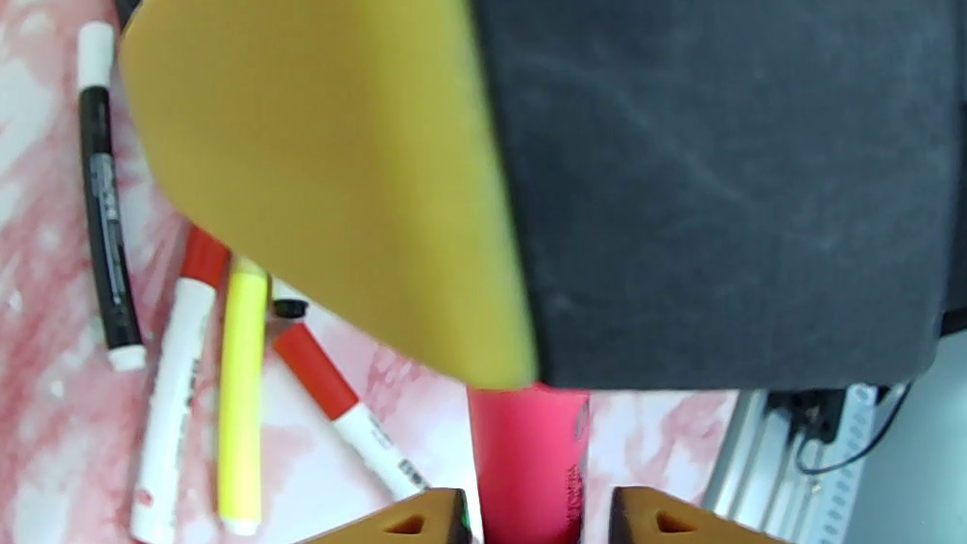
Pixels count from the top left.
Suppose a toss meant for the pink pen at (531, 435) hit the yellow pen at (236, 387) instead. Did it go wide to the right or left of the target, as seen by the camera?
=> left
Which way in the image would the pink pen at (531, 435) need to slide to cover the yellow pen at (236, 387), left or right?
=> left
